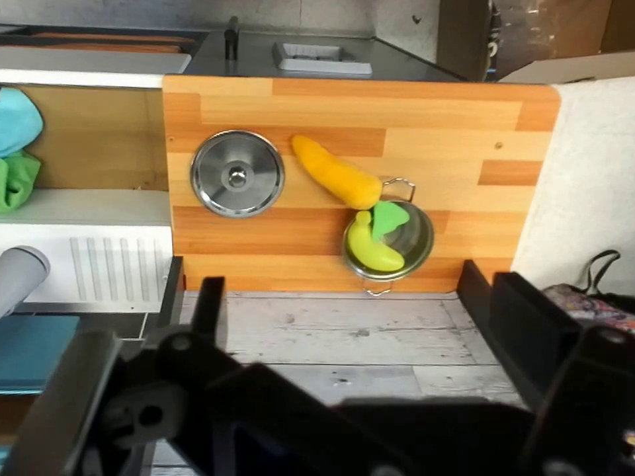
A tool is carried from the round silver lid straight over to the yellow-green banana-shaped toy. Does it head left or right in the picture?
Right
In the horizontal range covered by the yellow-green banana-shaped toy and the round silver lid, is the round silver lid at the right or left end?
Left
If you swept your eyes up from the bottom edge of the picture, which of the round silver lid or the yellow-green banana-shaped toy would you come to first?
The yellow-green banana-shaped toy
